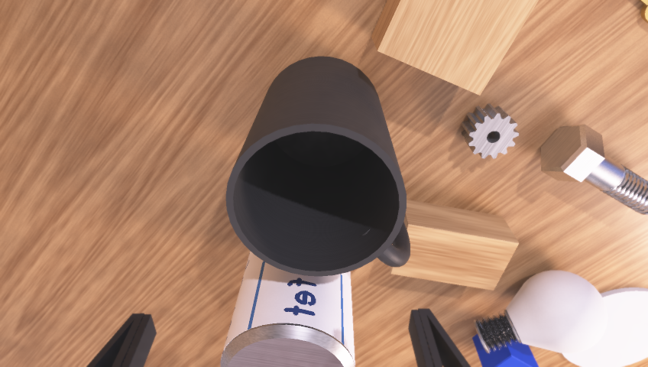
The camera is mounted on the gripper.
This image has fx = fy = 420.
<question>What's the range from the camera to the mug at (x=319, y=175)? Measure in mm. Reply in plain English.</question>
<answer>The camera is separated from the mug at (x=319, y=175) by 266 millimeters.</answer>
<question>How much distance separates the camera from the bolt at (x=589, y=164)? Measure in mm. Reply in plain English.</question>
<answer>Looking through the camera, the bolt at (x=589, y=164) is about 241 millimeters away.</answer>
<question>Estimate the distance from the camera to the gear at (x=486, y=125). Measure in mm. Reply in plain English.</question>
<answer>The distance between the camera and the gear at (x=486, y=125) comes out to 245 millimeters.</answer>
